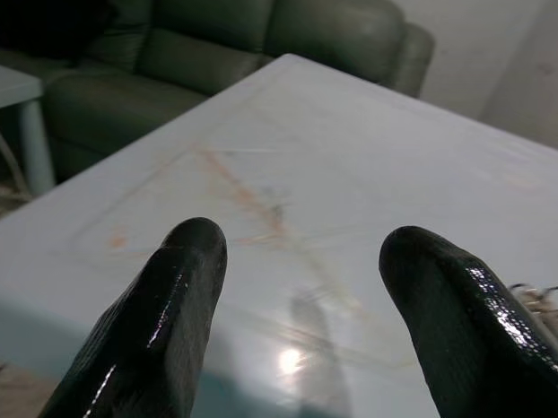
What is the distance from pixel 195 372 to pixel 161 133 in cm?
25.4

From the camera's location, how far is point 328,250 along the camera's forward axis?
0.221m

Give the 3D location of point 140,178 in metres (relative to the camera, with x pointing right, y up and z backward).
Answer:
(-0.088, 0.020, -0.231)

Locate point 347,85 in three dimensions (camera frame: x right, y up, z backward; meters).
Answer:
(0.138, 0.249, -0.729)

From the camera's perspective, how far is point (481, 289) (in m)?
0.067

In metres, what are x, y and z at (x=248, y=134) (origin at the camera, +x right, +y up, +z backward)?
(-0.029, 0.071, -0.346)

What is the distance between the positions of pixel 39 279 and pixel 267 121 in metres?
0.292

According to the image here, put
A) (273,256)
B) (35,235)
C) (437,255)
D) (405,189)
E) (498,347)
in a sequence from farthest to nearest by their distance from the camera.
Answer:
(405,189) > (273,256) > (35,235) > (437,255) > (498,347)

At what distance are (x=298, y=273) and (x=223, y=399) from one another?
76 mm

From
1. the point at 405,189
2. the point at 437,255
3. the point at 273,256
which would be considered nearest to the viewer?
the point at 437,255

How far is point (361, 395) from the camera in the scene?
0.474ft

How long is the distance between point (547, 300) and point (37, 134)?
124.0 centimetres

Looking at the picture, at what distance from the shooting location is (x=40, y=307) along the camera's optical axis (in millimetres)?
137

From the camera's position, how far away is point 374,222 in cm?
26.7

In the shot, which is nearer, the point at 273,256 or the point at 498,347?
the point at 498,347

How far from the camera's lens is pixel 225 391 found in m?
0.138

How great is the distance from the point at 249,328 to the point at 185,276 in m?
0.094

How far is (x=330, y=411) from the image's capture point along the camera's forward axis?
136 millimetres

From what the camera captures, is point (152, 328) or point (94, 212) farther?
point (94, 212)

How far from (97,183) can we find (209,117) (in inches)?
6.60

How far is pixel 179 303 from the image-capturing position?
0.213 feet

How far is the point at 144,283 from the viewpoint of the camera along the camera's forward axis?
0.068m

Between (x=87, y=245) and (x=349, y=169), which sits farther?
(x=349, y=169)
